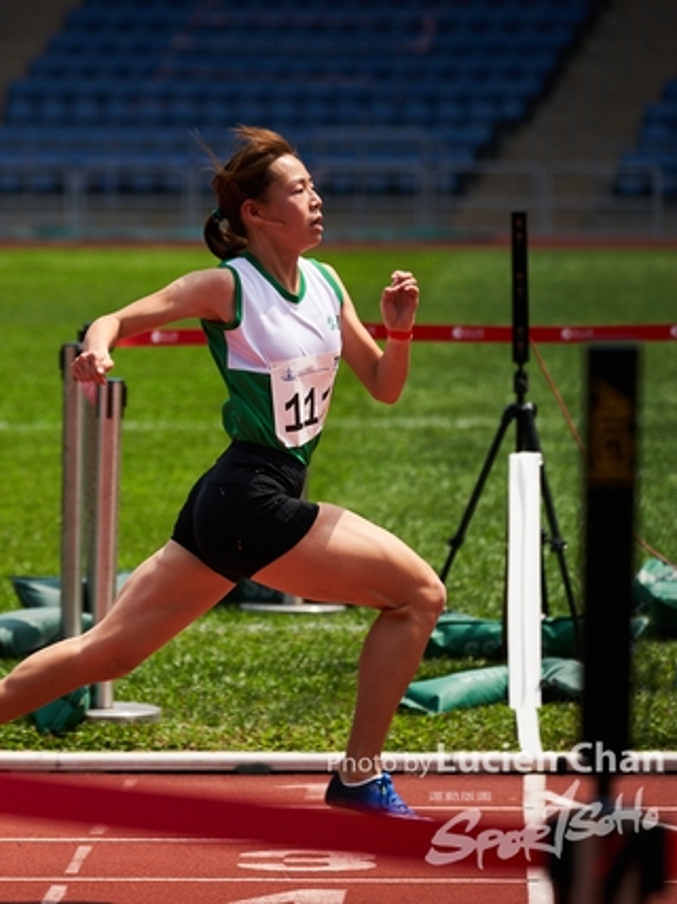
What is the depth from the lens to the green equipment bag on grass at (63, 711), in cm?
1474.2
